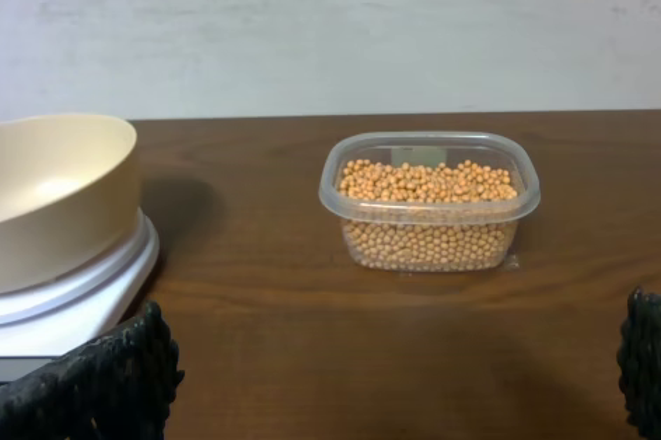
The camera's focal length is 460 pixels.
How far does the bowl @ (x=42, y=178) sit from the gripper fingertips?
approx 0.405 metres
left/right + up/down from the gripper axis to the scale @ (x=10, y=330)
left by 0.238 metres and down by 0.129 metres
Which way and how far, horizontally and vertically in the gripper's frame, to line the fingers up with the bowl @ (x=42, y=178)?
left by 0.290 metres and down by 0.080 metres
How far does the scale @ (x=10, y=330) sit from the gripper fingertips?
approx 0.308 metres
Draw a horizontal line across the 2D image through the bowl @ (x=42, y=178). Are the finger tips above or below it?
below
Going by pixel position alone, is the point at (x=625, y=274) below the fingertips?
no
